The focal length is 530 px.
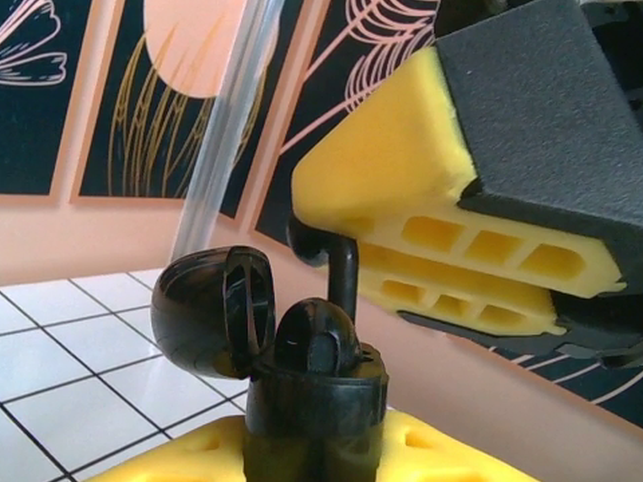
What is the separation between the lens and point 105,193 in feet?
2.349

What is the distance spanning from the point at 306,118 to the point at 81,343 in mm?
449

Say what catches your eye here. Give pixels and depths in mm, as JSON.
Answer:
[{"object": "black charging case", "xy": [310, 439], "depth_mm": 68}]

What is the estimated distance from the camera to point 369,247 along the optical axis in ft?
0.406

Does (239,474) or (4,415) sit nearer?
(239,474)

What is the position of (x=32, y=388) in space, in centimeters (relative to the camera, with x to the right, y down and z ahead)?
(-26.6, 13.6, 46.8)

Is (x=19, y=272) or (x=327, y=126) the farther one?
(x=327, y=126)

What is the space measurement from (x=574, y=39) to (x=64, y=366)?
0.540 metres

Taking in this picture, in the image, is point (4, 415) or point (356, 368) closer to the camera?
point (356, 368)

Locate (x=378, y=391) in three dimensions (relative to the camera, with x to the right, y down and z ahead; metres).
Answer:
(0.008, 0.020, 0.072)

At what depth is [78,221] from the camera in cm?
69.6

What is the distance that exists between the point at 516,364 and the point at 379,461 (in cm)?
66.2

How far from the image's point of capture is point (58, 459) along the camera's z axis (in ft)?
1.323

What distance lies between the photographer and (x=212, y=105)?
0.827 meters

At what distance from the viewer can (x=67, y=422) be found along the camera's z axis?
0.446 metres

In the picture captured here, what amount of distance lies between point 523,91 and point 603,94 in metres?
0.014

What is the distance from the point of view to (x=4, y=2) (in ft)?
1.680

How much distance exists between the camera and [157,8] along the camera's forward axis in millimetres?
667
